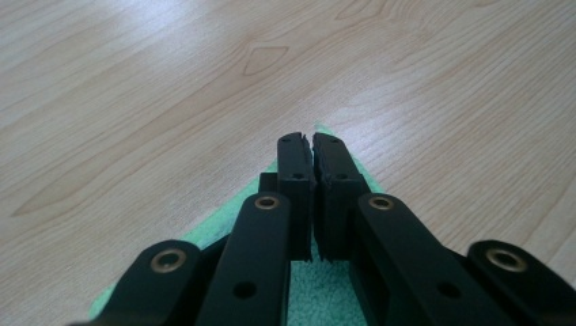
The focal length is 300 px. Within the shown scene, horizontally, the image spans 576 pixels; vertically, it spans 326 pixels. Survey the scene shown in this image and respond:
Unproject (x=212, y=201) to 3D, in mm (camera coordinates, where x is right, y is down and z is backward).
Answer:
(-35, 18, -135)

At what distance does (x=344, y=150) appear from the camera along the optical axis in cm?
10.2

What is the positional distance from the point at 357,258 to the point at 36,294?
131mm

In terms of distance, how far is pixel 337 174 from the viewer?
8.8 cm

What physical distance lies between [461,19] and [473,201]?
11.8cm

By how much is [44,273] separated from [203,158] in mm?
81

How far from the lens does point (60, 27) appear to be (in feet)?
0.573

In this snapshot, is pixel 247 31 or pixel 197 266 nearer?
pixel 197 266

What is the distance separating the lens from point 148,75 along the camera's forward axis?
0.532 ft

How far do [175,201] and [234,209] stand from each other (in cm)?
3.0

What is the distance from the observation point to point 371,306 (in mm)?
70

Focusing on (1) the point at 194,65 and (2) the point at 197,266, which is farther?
(1) the point at 194,65

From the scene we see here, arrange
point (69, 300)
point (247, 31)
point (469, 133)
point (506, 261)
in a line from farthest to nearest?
point (247, 31)
point (469, 133)
point (69, 300)
point (506, 261)

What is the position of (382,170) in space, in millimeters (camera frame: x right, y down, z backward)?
(45, 4, -142)

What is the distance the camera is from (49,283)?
0.121 m

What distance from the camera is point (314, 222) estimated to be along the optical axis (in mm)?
96

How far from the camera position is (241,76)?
0.162 m
